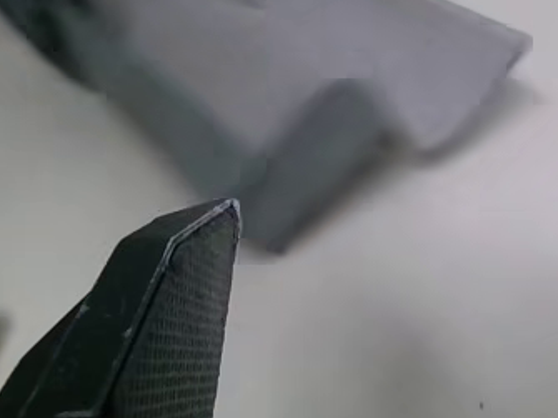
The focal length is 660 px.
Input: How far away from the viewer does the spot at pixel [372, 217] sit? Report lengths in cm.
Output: 20.7 cm
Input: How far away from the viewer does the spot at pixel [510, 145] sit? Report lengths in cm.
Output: 22.4 cm
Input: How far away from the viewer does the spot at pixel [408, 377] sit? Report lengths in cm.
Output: 16.5 cm
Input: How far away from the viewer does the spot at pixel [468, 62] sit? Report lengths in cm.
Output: 24.0 cm
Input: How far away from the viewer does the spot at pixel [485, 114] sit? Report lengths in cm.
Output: 23.6 cm
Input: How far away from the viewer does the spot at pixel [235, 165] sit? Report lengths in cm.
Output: 19.1 cm
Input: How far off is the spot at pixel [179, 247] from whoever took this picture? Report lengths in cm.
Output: 8.0 cm
